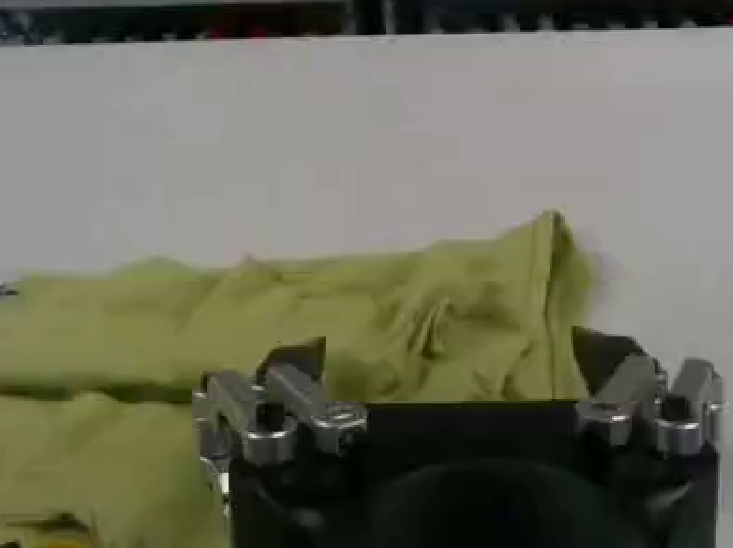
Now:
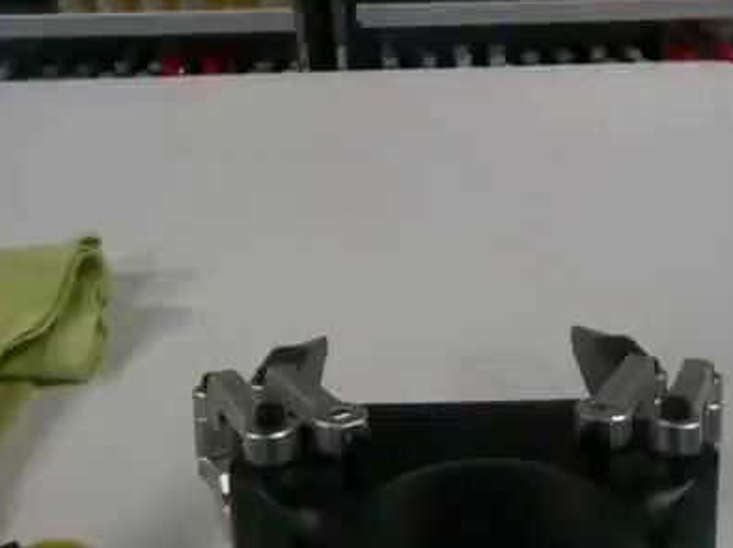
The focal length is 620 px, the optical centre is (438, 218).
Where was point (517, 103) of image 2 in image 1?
[578, 68]
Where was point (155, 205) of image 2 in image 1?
[216, 165]
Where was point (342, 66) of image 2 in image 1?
[389, 32]
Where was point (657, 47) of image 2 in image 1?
[713, 17]
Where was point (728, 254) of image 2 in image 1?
out of view
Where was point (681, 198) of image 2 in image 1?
out of view
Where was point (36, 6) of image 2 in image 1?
out of view
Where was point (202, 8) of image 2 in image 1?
out of view
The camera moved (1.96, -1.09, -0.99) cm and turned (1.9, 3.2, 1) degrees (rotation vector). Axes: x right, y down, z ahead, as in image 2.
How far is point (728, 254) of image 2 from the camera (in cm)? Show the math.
Same point in image 1: out of view, so can't triangulate
Depth by eye ≈ 38.0 cm
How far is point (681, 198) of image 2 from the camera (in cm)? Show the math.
Same point in image 1: out of view, so can't triangulate
Depth by eye ≈ 43.6 cm
